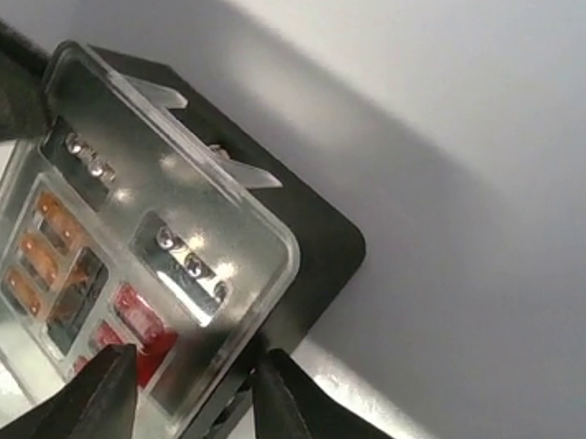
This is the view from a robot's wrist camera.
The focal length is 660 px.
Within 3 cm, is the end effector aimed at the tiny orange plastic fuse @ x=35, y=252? No
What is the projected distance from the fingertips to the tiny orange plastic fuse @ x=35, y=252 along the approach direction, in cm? 4.1 cm forward.
